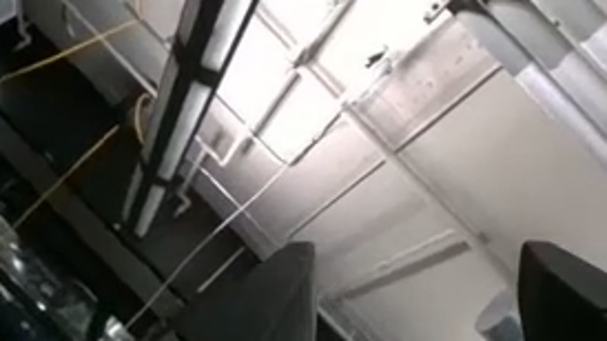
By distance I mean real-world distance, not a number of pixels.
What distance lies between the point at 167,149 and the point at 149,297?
1208 mm

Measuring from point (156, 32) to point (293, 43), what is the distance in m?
0.923

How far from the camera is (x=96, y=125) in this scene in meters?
3.514

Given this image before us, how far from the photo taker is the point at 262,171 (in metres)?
2.986

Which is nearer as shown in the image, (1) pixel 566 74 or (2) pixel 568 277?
(2) pixel 568 277

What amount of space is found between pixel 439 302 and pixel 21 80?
221.2 cm

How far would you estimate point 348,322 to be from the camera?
3.207 m

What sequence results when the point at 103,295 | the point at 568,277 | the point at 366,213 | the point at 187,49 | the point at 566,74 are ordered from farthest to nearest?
the point at 103,295
the point at 366,213
the point at 187,49
the point at 566,74
the point at 568,277

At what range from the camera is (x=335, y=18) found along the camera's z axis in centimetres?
213.3

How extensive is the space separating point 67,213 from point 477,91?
212.2 cm

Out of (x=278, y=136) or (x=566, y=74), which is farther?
(x=278, y=136)

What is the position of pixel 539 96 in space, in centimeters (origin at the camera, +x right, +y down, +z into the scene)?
(49.2, -15.4, 145.8)

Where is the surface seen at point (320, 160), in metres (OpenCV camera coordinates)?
(0.067, -0.038, 2.668)

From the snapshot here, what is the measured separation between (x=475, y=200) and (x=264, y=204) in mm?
1164

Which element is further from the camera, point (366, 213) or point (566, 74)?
point (366, 213)

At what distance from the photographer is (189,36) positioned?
1841 mm

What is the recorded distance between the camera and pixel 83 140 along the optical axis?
3.479 metres

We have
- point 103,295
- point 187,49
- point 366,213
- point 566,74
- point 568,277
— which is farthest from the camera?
point 103,295

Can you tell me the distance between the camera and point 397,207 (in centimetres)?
251.0

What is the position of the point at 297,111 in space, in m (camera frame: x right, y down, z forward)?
(-0.015, -0.210, 2.574)

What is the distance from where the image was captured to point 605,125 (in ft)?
4.610

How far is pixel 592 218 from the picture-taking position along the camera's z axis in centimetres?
194.6

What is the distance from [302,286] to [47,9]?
365.5 centimetres
